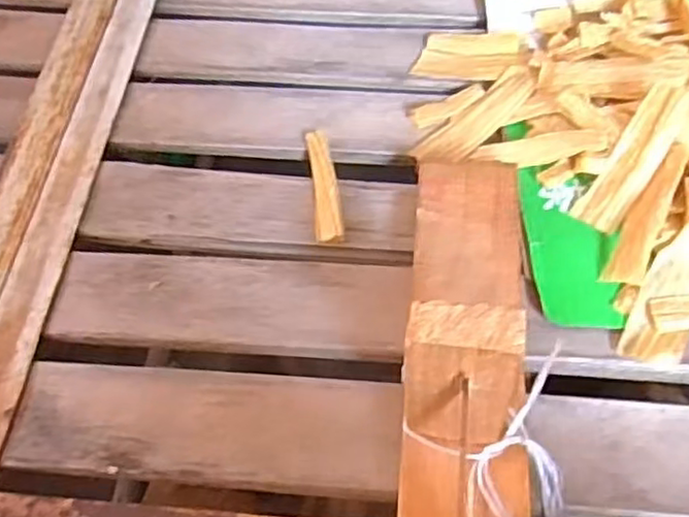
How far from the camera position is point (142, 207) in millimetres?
437

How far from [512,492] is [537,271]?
13.2cm

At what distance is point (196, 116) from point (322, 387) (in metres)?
0.223

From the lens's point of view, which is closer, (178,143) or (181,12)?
(178,143)

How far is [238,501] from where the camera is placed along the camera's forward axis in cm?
48.4

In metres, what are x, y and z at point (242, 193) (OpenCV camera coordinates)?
(-0.066, -0.042, 0.444)

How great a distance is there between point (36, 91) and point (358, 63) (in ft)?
0.773

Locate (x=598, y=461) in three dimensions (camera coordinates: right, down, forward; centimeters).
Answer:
(12.8, 10.2, 35.2)

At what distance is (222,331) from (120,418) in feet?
0.232

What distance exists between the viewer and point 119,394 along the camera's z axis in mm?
372

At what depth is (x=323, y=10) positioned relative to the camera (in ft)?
1.784

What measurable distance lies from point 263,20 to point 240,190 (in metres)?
0.169

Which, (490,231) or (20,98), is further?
(20,98)

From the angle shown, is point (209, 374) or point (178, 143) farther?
point (178, 143)

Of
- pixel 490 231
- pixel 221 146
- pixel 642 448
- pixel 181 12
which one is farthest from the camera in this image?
pixel 181 12

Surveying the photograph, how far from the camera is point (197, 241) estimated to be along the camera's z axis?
16.66 inches

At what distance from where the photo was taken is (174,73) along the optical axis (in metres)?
0.504

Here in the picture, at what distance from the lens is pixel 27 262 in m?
0.415

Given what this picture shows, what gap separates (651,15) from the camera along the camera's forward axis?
1.589 ft

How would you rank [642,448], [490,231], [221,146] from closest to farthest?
[642,448] < [490,231] < [221,146]

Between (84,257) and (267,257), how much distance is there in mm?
113

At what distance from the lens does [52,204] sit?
43.8 cm

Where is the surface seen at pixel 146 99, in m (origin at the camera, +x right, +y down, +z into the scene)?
(-0.143, -0.115, 0.490)
